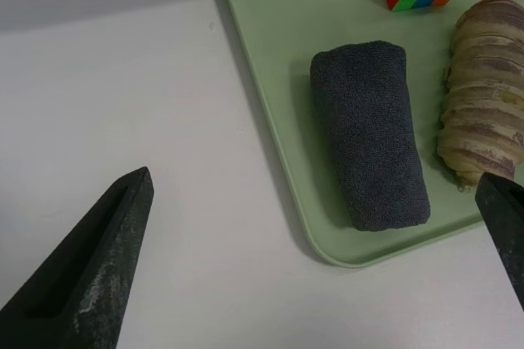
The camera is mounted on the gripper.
To pick up the cloth @ 359,70, how wide is it across in mm?
Answer:
Roughly 56 mm
Estimate the physical length of the cloth @ 359,70 from the picture. Give it in mm.
Answer:
Roughly 124 mm
